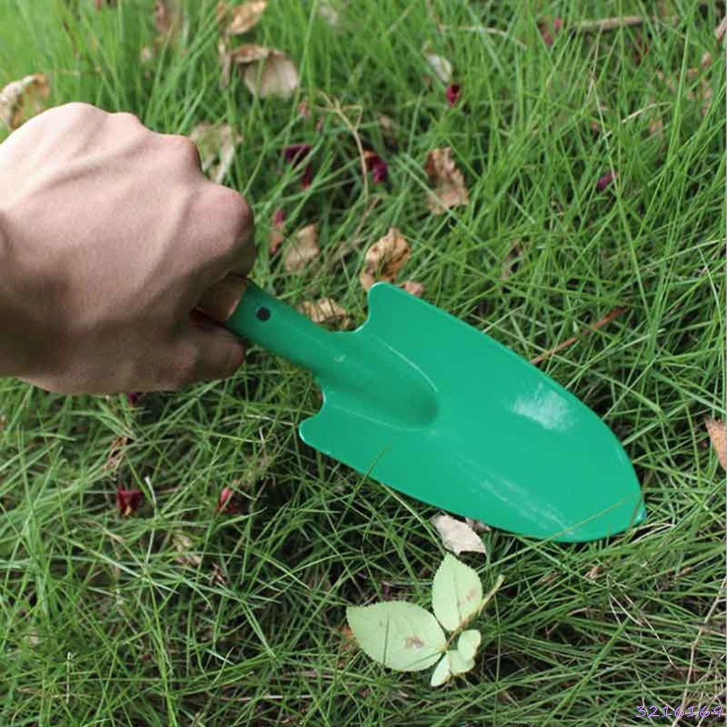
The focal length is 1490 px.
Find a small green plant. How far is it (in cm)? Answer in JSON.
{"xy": [423, 628], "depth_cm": 62.0}
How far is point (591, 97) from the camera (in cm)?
70.2
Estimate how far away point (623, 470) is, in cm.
65.1
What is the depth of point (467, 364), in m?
0.68
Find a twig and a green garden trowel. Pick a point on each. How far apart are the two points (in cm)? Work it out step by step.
Twig: at (616, 23), depth ≈ 72.7 cm
Green garden trowel: at (451, 419), depth ≈ 67.6 cm
Gap across the image ≈ 20.9 cm
Depth gap = 72.7 − 67.6 = 5.1 cm
Straight-line distance = √(gap across the image² + depth gap²) = √(20.9² + 5.1²) = 21.5 cm
